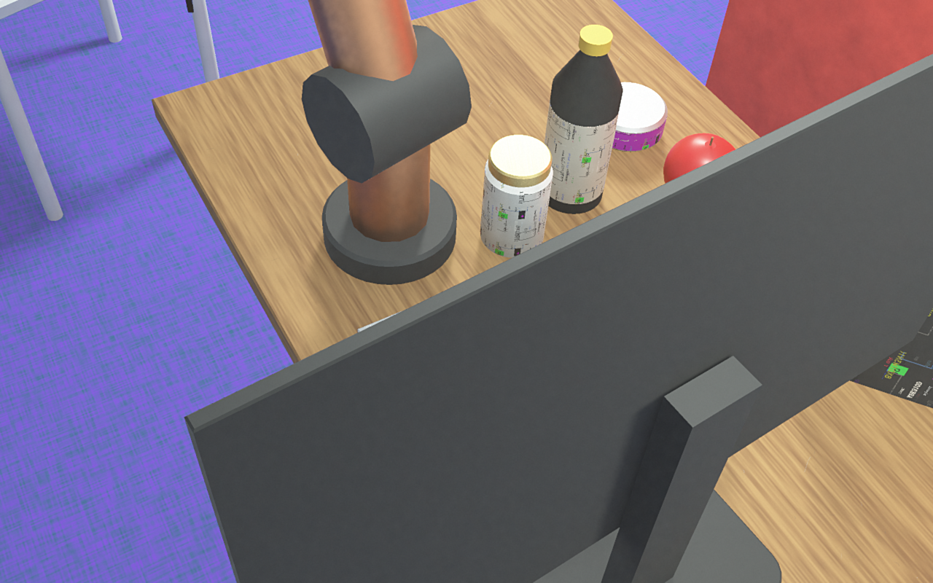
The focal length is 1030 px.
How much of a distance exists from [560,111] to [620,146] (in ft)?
0.553

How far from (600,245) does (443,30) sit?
2.931 ft

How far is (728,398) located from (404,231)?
46.1 cm

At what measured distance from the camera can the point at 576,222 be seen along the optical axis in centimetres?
107.0

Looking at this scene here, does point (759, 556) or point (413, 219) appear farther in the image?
point (413, 219)

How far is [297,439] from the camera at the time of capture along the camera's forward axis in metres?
0.400

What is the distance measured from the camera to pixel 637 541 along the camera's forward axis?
711 mm

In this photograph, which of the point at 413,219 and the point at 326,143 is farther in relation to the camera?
the point at 413,219

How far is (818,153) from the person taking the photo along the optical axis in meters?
0.496

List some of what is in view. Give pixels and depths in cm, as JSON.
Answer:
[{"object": "jar", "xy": [515, 195], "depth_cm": 96.0}]

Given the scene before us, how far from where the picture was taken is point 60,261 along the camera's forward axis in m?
1.849

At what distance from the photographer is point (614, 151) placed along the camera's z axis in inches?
44.97

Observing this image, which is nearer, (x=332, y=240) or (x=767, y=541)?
(x=767, y=541)

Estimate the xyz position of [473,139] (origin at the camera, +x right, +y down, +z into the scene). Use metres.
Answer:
(0.008, -0.170, 1.145)

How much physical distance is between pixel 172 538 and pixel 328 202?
73.3 cm

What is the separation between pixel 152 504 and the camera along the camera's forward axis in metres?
1.551

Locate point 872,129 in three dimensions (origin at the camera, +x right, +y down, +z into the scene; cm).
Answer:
(20.4, -8.1, 51.4)

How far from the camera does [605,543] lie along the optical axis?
830mm
